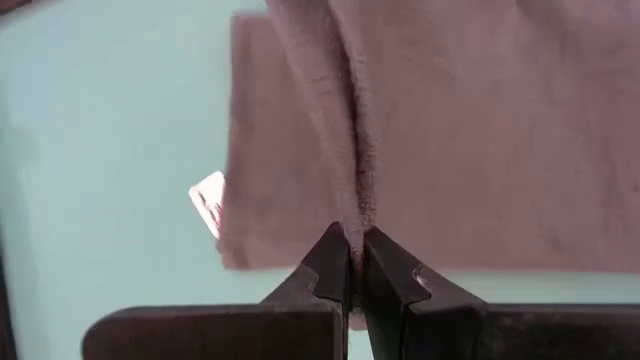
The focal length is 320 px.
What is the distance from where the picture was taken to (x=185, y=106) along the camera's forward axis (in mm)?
325

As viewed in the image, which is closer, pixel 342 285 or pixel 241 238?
pixel 342 285

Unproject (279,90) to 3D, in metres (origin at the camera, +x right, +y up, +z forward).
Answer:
(-0.038, 0.081, 0.283)

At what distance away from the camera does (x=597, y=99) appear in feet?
0.775

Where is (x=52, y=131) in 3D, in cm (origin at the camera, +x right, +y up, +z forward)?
(-29.2, 5.6, 34.6)

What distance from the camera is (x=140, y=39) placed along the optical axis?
1.146ft

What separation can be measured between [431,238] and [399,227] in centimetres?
2.5

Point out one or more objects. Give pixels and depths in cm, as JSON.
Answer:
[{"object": "small white tag", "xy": [208, 198], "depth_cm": 29.6}]

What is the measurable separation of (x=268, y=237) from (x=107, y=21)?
31.3 cm

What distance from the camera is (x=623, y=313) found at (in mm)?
35

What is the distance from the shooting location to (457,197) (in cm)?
24.2

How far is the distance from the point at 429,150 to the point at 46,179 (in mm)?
382

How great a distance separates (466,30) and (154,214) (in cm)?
31.8

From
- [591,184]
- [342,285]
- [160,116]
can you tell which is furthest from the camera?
[160,116]

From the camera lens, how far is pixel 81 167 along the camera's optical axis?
1.086 feet

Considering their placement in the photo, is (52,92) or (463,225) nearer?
(463,225)

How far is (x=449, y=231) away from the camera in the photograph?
24.0cm

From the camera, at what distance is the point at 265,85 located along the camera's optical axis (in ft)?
0.940
